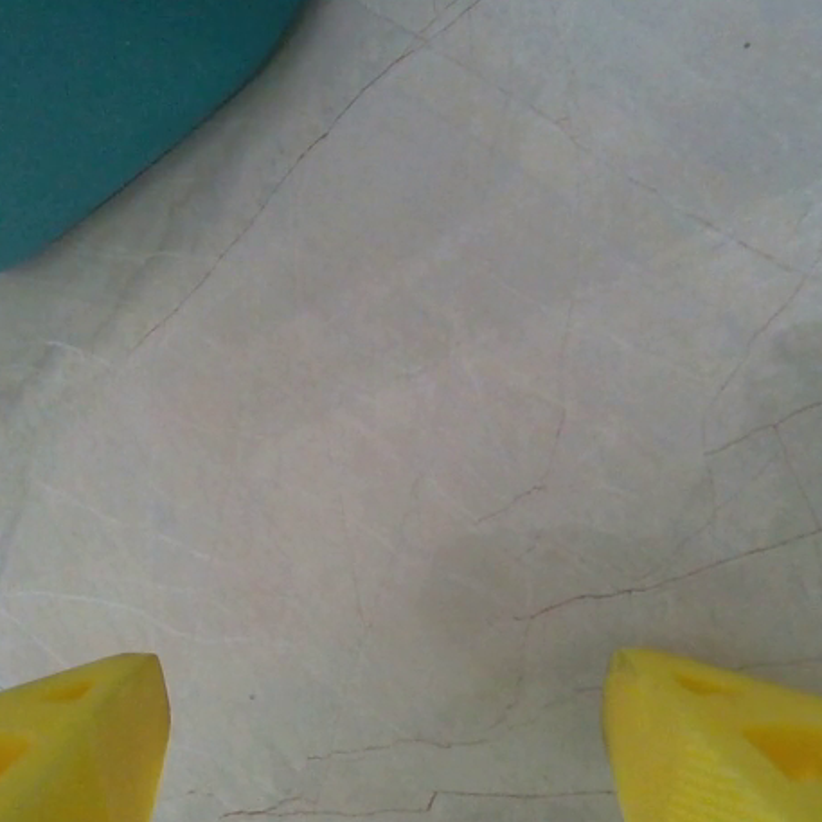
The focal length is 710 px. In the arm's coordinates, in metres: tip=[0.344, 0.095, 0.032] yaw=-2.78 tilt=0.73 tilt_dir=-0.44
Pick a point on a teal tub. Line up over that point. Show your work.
Teal tub: pixel (20, 114)
Where the gripper would land: (454, 648)
Error right in the picture ≈ -0.051 m
Error up in the picture ≈ 0.085 m
Picture right, in the arm's axes = (cos(yaw), sin(yaw)) = (cos(-2.78), sin(-2.78)) = (-0.935, -0.354)
Picture up, in the arm's axes = (-sin(yaw), cos(yaw)) = (0.354, -0.935)
Move = error right × picture right + error up × picture up = -0.051 × (-0.935, -0.354) + 0.085 × (0.354, -0.935) = (0.078, -0.061) m
New position = tip + move = (0.344, 0.095) + (0.078, -0.061) = (0.422, 0.034) m
Length of the move = √(0.078² + (-0.061)²) = 0.099 m
Already lined up (within 0.02 m)? 0.099 ≥ 0.02, so no
